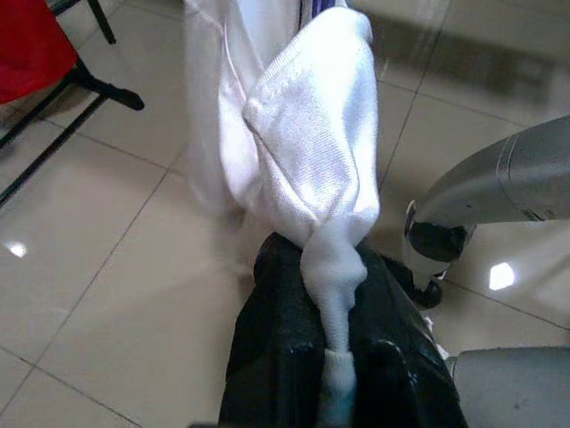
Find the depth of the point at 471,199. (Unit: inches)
18.2

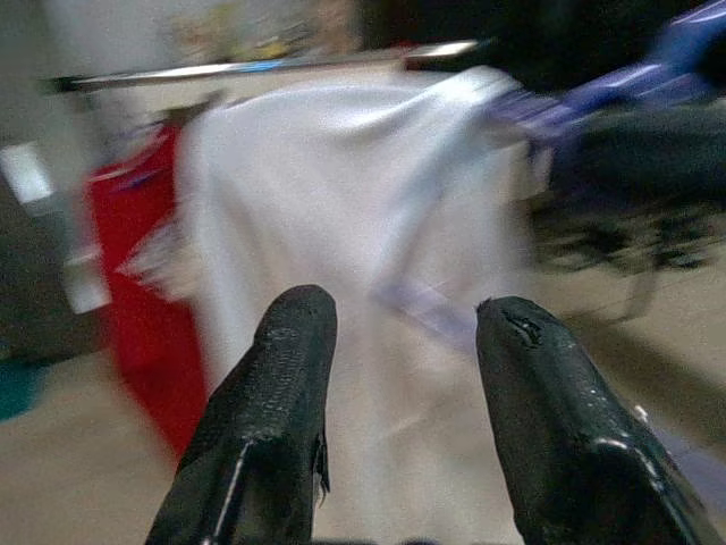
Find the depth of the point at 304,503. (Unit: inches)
2.6

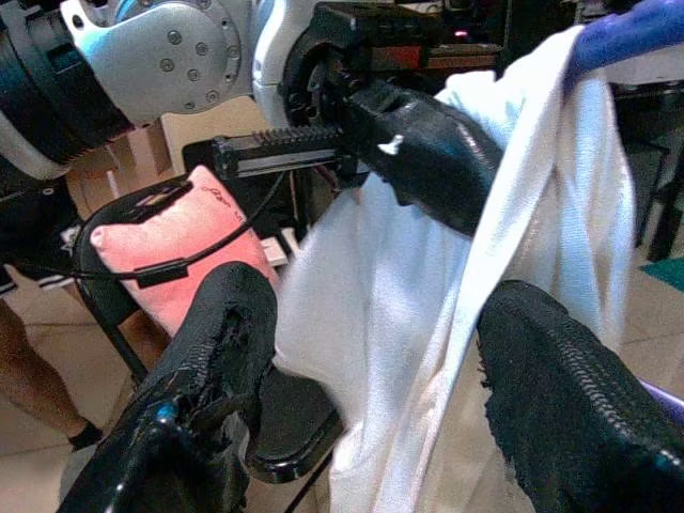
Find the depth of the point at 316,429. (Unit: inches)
29.3

